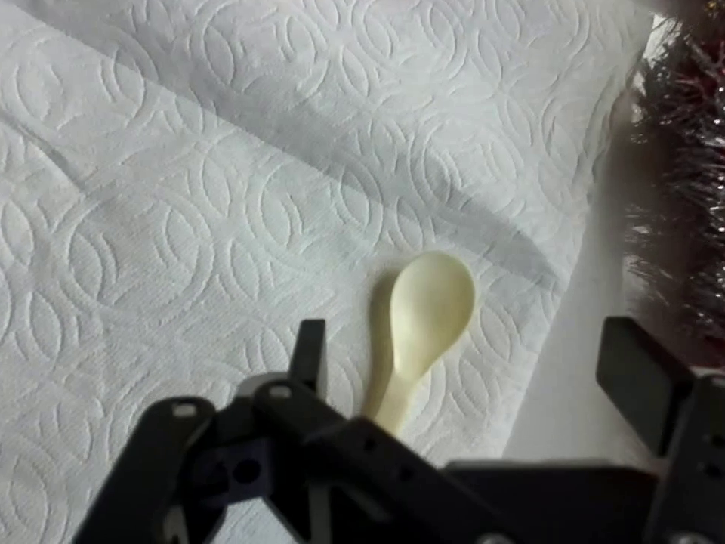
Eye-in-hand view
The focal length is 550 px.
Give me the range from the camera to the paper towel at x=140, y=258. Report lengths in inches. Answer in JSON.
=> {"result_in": 8.2}
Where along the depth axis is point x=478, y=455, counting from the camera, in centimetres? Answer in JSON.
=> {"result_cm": 22.3}
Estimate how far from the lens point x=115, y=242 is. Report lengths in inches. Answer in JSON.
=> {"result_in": 8.2}
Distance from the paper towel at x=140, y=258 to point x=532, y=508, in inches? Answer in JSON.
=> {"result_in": 6.7}
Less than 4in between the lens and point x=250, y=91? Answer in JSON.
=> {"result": false}
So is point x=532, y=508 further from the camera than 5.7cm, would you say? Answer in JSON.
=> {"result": true}
